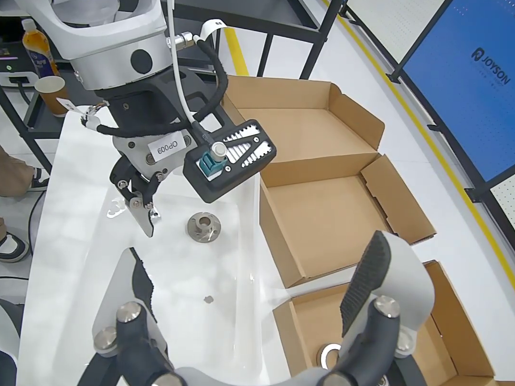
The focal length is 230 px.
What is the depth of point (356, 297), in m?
0.091
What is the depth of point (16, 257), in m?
0.812
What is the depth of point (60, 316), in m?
0.278
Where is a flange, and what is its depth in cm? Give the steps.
Pixel: (204, 225)
Edge pixels: (187, 227), (220, 227)
Span in pixels = 220 - 187 = 33 px
Actual span ≈ 5.4 cm
Distance from the camera = focal length * actual span / span in pixels = 230 * 5.4 / 33 = 37.6 cm
